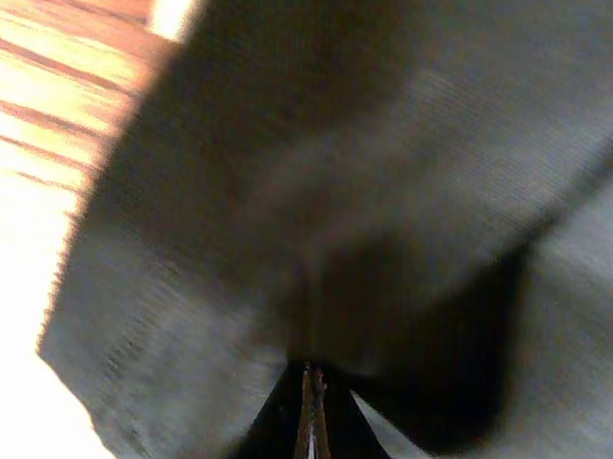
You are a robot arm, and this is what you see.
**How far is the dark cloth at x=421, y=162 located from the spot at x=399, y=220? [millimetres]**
about 12 mm

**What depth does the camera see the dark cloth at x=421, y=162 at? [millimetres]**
about 73 mm

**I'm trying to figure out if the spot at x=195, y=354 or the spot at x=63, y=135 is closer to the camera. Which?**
the spot at x=63, y=135

